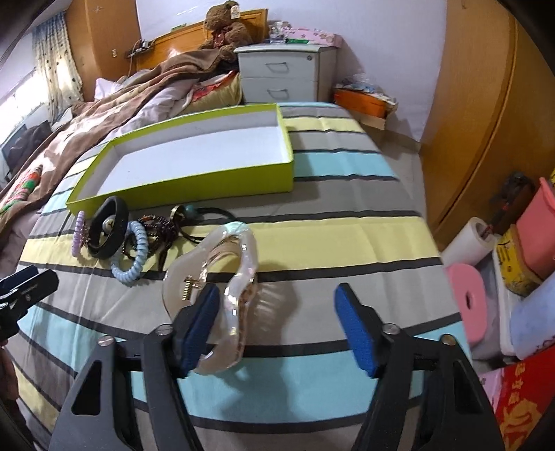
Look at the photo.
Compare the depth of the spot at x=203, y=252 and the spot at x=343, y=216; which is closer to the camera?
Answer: The spot at x=203, y=252.
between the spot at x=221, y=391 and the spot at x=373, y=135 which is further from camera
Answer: The spot at x=373, y=135.
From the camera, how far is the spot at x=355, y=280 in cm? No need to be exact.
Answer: 14 centimeters.
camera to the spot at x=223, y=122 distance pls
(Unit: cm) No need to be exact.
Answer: 28 centimeters.
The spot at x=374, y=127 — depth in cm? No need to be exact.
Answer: 97 centimeters.
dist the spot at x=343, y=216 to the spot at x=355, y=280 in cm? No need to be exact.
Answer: 6 centimeters.
